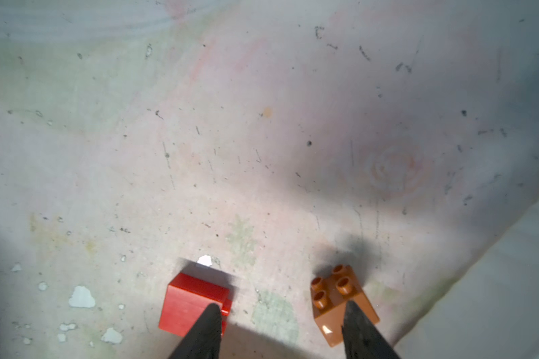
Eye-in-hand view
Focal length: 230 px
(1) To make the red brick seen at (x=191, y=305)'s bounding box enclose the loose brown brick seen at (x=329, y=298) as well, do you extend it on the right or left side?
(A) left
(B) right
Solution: (B)
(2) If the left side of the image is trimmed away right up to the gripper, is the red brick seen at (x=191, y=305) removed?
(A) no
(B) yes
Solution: (B)
